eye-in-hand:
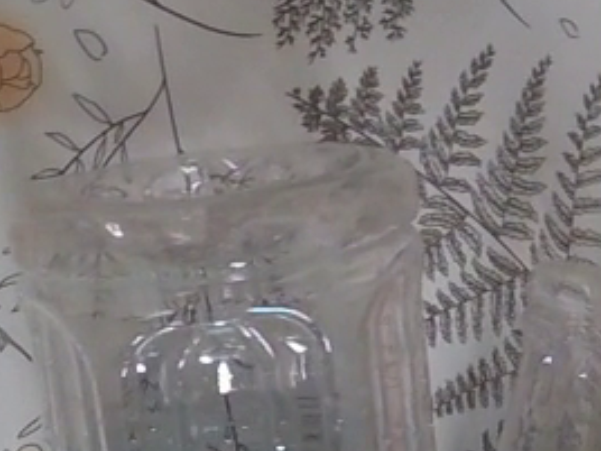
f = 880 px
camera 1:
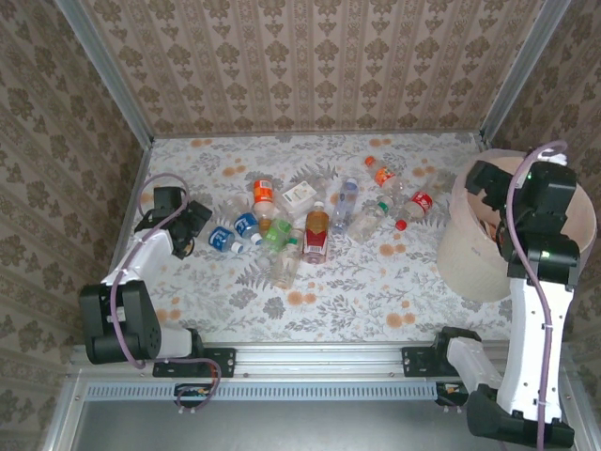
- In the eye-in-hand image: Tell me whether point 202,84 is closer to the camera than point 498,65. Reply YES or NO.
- YES
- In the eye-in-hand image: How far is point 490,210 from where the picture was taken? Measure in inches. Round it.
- 8 inches
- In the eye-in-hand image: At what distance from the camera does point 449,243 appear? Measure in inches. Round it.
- 8 inches
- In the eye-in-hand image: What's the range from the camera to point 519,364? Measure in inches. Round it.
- 8 inches
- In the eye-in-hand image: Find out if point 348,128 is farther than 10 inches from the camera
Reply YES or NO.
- NO
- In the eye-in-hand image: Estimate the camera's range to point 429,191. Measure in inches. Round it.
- 8 inches
